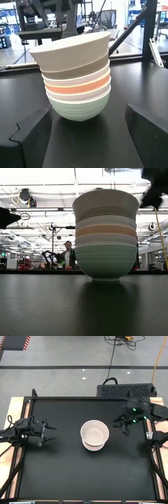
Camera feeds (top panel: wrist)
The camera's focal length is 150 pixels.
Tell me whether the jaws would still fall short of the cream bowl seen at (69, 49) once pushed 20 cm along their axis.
no
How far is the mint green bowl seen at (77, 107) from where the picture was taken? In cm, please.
Roughly 28.6 cm from the viewpoint.
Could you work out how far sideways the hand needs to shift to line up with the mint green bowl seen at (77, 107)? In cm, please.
About 0.7 cm left, I think.
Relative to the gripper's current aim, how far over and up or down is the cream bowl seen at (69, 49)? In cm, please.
Needs 2.1 cm left and 2.8 cm up to point at the cream bowl seen at (69, 49).
